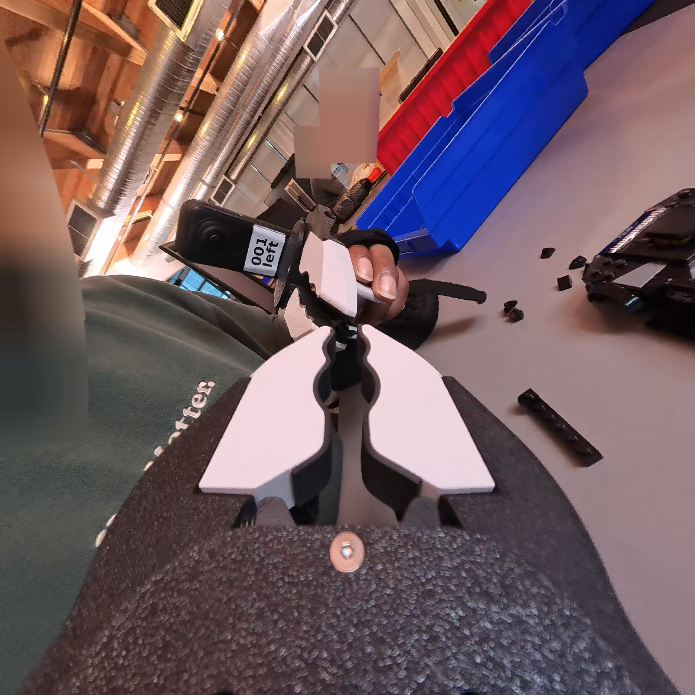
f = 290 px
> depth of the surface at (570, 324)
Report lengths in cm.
19 centimeters
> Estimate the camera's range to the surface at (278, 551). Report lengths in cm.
5 centimeters
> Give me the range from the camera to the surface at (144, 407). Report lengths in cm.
23 centimeters
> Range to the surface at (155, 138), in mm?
3030 millimeters
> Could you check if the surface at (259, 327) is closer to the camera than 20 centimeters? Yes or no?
No
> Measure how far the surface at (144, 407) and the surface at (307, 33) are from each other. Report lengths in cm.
637 centimeters
